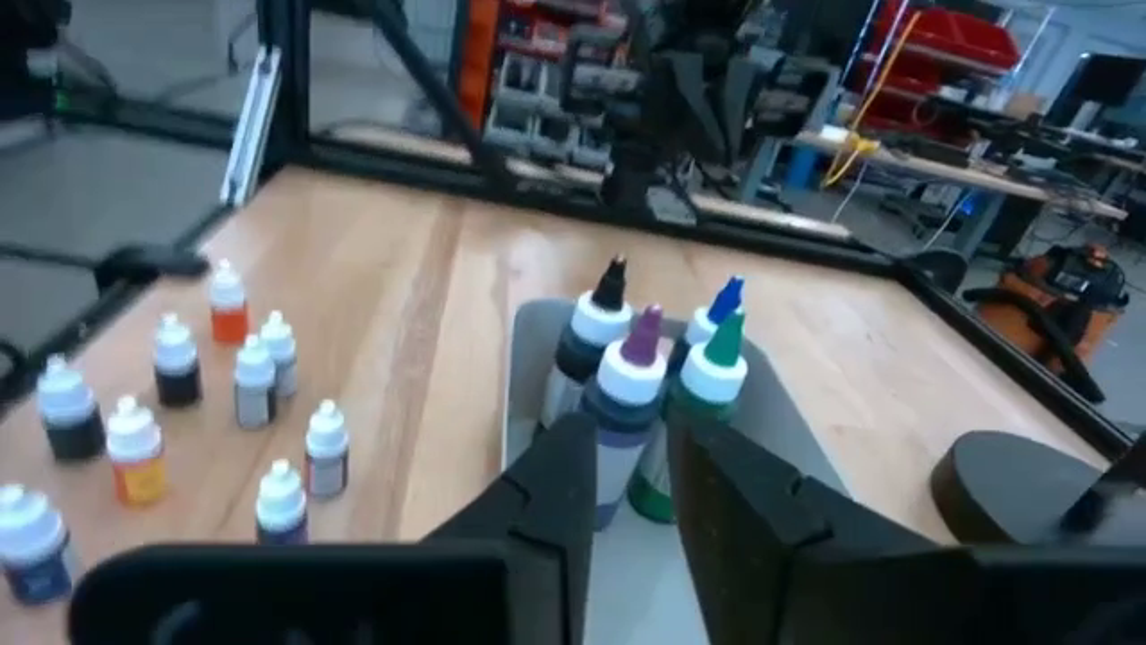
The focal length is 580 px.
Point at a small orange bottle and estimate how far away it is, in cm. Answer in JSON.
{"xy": [228, 294], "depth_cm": 32.7}
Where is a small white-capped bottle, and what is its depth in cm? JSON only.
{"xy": [328, 439], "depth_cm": 25.4}
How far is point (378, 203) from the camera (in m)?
0.559
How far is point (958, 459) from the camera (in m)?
0.364
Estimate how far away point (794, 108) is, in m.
0.411
